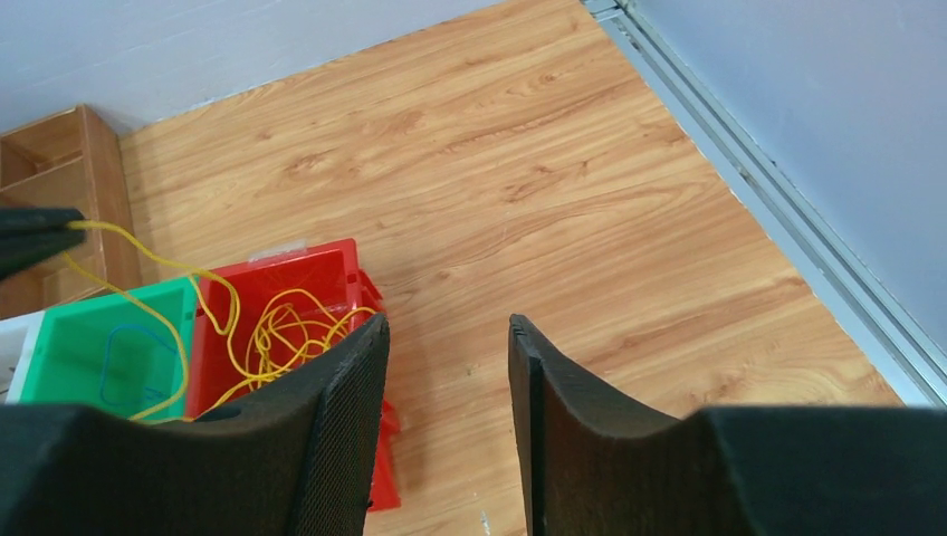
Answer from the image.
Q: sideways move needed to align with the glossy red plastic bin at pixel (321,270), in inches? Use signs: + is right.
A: -4.2
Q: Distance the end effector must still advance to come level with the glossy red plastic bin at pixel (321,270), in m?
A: 0.148
